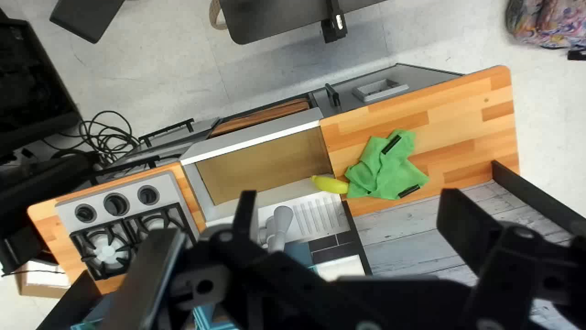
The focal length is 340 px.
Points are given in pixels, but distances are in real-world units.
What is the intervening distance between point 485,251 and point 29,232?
1.169m

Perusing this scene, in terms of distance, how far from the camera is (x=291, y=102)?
3.502ft

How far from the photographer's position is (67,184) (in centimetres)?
114.4

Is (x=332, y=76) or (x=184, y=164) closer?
(x=184, y=164)

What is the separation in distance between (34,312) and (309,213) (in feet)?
4.325

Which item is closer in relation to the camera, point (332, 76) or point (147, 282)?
point (147, 282)

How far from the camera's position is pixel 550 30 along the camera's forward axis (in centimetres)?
108.7

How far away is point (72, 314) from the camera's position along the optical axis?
766 millimetres

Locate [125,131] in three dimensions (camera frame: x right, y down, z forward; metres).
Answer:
(-0.657, -0.131, 1.321)

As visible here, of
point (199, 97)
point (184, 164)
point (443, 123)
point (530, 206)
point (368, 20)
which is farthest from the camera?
point (199, 97)

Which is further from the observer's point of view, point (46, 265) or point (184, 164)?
point (46, 265)

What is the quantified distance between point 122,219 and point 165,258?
783 millimetres

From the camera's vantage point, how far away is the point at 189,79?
1.255 m

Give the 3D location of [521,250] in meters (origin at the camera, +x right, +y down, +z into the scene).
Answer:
(0.071, 0.027, 0.105)

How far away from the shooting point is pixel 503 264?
92 mm

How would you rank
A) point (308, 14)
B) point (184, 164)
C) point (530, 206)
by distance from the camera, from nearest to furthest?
point (530, 206), point (184, 164), point (308, 14)

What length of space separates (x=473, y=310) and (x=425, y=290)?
0.018 m

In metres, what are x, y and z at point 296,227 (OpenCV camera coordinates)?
(0.009, 0.150, 0.815)

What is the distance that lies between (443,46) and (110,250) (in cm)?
123.1

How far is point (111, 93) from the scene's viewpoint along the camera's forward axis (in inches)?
50.09

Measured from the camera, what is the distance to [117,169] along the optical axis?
0.853 meters

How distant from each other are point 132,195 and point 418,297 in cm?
79.2

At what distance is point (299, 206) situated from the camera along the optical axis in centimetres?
79.7
